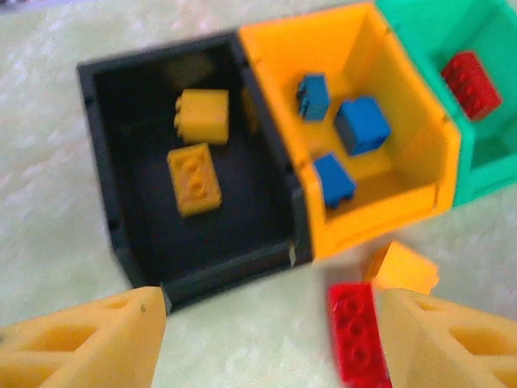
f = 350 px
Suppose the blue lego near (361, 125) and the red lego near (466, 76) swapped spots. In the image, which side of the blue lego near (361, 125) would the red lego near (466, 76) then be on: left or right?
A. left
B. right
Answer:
A
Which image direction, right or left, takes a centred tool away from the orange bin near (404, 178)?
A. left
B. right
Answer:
A
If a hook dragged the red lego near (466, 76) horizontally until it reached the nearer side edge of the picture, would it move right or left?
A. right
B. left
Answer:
A
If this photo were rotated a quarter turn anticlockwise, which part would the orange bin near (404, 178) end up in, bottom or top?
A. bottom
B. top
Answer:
B
